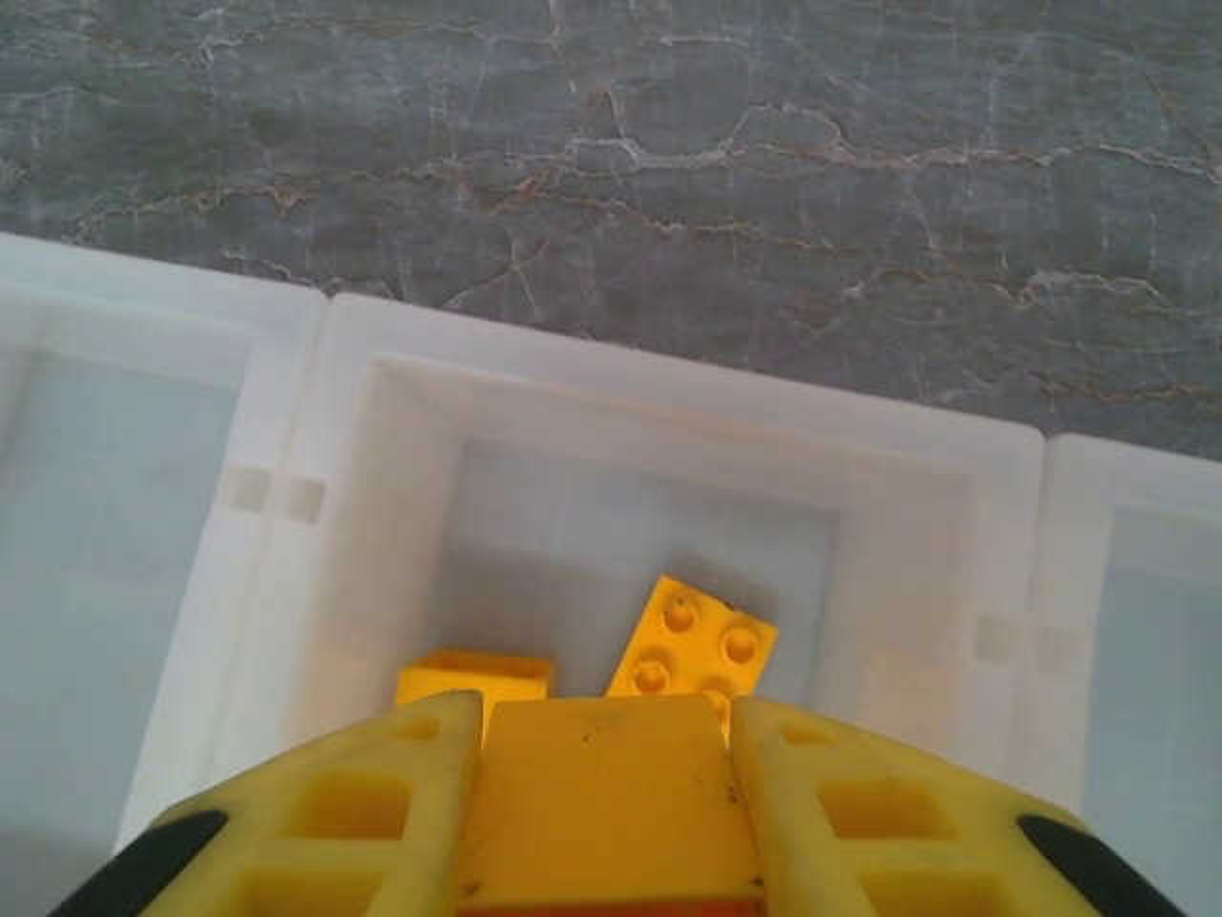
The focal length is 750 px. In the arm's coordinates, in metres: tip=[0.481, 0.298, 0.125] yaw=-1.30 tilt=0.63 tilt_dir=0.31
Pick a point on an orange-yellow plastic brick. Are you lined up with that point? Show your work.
Orange-yellow plastic brick: at (694, 644)
Spot straight below the gripper: (621, 733)
Offset right in the image ~ 0.016 m
Offset up in the image ~ 0.004 m
Image right, in the arm's axes = (cos(yaw), sin(yaw)) = (cos(-1.30), sin(-1.30)) = (0.267, -0.964)
Image up, in the arm's axes = (-sin(yaw), cos(yaw)) = (0.964, 0.267)
Move = offset right * image right + offset up * image up = 0.016 * (0.267, -0.964) + 0.004 * (0.964, 0.267) = (0.008, -0.014) m
Target = tip + move = (0.481, 0.298) + (0.008, -0.014) = (0.489, 0.284) m
Length of the move = sqrt(0.008**2 + (-0.014)**2) = 0.016 m
Lined up (within 0.02 m)? 0.016 < 0.02, so yes
